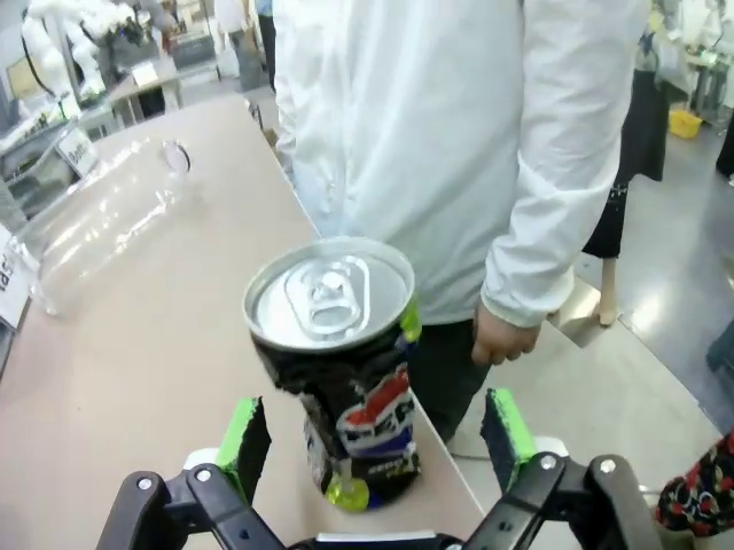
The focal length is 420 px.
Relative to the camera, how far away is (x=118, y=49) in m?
1.74

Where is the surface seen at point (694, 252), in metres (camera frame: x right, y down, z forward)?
(1.624, -0.157, 1.592)

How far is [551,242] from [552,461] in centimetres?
30.9

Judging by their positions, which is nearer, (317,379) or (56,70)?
(317,379)

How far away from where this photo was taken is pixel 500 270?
40.0cm

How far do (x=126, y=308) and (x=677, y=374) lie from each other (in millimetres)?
1527

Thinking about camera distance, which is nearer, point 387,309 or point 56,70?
point 387,309

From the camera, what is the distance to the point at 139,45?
1.79m

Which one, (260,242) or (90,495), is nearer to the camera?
(90,495)

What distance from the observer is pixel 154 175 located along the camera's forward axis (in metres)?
0.49

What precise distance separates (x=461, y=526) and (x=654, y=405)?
126.8 cm

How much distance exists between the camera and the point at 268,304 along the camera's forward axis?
0.400ft

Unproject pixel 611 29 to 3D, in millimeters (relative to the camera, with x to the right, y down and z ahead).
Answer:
(196, -205, 244)

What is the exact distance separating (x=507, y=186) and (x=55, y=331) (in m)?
0.44

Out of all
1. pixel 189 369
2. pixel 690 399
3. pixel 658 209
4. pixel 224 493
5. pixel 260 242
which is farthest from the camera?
pixel 658 209

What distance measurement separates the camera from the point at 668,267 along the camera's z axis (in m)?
1.53

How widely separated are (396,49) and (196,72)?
1950mm

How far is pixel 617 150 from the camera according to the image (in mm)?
328

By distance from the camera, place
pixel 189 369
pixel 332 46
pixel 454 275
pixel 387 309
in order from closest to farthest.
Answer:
pixel 387 309
pixel 189 369
pixel 332 46
pixel 454 275

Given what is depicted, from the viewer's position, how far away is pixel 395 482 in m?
0.17

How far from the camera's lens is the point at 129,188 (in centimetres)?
47.5

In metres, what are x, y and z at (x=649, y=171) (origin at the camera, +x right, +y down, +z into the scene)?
(0.859, -0.344, 1.020)

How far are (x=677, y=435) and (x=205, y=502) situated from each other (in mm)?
1372
